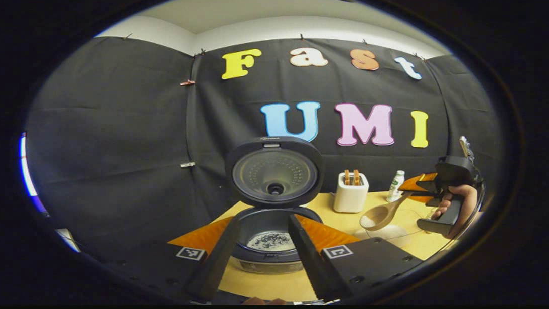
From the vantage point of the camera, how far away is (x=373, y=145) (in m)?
0.81

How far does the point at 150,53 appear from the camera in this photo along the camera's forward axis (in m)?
0.60

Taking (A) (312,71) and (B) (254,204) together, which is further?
(A) (312,71)

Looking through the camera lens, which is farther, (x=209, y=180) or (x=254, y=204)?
(x=209, y=180)

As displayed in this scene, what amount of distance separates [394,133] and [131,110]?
1561mm

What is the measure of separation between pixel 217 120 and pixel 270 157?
737mm

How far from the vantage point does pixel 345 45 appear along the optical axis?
0.73 meters

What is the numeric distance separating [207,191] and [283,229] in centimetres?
83.1

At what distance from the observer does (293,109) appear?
88.9 centimetres

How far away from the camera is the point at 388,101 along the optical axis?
746 millimetres

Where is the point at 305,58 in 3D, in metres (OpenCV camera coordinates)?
(0.208, -0.683, 0.820)

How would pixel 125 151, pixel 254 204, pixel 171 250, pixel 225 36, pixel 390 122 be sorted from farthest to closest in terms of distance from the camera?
pixel 225 36
pixel 390 122
pixel 125 151
pixel 254 204
pixel 171 250

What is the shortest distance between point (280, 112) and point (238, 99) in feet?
0.96

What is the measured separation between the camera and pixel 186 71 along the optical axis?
3.126 ft

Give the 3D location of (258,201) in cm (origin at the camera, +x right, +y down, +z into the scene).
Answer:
(-4.6, 16.1, 46.4)

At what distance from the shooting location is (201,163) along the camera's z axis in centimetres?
106.6

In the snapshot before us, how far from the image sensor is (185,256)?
0.06 metres

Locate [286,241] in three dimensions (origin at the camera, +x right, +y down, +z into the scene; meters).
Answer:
(0.041, 0.289, 0.402)

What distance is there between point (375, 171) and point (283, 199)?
69.5cm

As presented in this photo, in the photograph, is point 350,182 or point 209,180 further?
point 209,180

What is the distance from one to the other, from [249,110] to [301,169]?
0.68m

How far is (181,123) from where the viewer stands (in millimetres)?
981

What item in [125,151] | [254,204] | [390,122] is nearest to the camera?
[254,204]
